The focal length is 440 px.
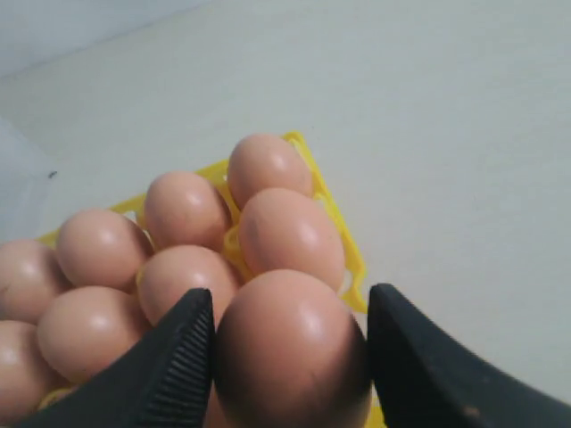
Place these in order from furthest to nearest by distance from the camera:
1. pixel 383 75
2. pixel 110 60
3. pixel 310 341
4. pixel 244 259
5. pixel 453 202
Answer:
pixel 110 60 → pixel 383 75 → pixel 453 202 → pixel 244 259 → pixel 310 341

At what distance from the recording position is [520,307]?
204mm

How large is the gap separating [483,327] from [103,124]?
34.4 cm

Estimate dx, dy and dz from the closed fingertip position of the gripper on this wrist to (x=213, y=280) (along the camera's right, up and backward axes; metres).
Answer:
(-0.030, -0.001, -0.060)

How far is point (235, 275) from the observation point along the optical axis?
190 millimetres

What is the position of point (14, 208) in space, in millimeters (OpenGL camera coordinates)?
(-207, -10, -342)

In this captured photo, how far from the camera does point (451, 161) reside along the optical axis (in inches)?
10.40

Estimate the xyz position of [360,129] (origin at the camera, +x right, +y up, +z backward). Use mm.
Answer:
(53, 45, -302)

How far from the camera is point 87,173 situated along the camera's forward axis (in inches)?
14.16

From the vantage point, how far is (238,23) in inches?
17.36

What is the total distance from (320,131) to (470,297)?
0.15m

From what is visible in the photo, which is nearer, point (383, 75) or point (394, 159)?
point (394, 159)

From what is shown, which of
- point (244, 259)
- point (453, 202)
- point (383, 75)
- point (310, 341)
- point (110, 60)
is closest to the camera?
point (310, 341)

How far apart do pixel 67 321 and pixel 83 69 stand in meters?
0.37

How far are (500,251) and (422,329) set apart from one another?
0.15 metres

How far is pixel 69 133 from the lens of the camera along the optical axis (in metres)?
0.41

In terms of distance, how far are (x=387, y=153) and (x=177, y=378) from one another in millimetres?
224

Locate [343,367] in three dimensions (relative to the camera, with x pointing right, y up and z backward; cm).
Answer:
(1.3, -3.9, -9.9)

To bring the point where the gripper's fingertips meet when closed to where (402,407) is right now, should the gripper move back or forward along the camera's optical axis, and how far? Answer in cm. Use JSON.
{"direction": "back", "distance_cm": 2.9}

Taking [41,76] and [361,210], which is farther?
[41,76]

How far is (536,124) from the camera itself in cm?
26.3

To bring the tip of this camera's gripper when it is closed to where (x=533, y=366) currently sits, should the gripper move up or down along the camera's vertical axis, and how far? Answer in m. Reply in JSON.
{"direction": "down", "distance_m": 0.039}

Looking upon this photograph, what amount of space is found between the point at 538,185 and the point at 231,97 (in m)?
0.23

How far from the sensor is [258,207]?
0.18m

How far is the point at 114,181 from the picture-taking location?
0.34m

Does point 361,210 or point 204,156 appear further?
point 204,156

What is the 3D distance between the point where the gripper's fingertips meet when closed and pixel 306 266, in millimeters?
50
